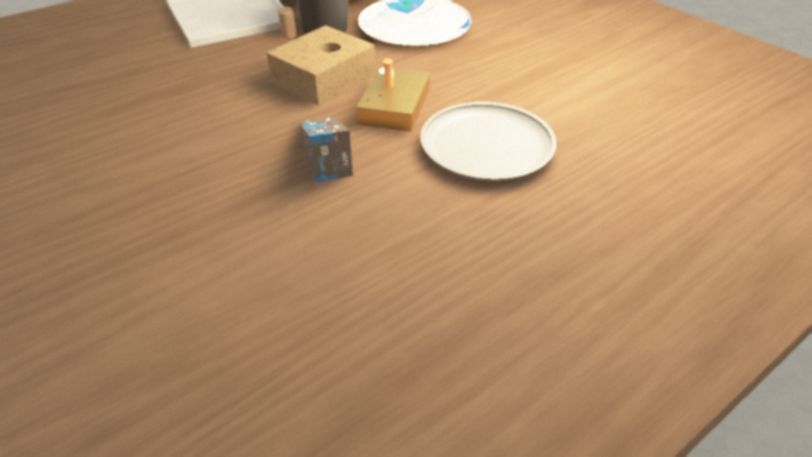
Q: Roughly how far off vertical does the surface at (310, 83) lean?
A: ~0°
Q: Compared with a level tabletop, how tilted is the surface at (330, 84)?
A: ~90°
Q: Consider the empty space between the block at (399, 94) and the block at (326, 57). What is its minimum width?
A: ~2.2 cm
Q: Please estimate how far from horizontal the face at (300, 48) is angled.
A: ~0°
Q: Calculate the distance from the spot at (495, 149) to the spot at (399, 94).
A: ~14.9 cm
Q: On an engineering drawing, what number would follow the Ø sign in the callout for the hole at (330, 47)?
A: ~3.1 cm
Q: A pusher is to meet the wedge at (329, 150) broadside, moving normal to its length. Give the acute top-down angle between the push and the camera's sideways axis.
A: ~15°
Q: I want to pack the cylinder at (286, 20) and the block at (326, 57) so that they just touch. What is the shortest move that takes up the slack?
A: ~8.4 cm
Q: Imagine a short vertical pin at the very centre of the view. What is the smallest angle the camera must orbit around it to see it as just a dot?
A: ~48°
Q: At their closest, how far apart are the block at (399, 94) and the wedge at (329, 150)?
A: ~2.8 cm
